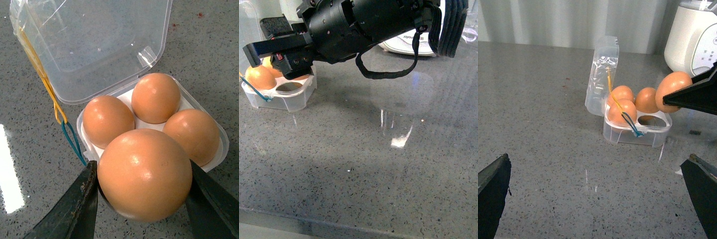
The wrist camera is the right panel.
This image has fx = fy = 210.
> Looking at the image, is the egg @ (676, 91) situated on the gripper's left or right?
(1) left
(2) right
2
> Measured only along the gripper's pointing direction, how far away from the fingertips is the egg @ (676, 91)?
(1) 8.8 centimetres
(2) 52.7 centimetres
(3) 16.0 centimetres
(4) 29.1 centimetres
3
